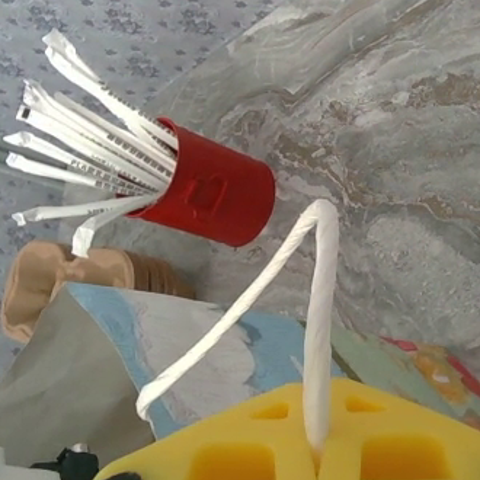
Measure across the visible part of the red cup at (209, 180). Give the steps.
Actual span ≈ 8.3 cm
Edges: (194, 233), (221, 145)
Apparent span = sqrt((221 - 194)^2 + (233 - 145)^2) = 92 px
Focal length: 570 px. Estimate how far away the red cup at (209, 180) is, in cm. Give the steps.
Distance = focal length * actual span / apparent span = 570 * 8.3 / 92 = 51.4 cm
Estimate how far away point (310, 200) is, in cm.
51.6
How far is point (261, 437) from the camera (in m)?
0.07
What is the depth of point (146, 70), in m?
0.76
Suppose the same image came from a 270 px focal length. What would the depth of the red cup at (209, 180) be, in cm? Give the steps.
Distance = focal length * actual span / apparent span = 270 * 8.3 / 92 = 24.4 cm
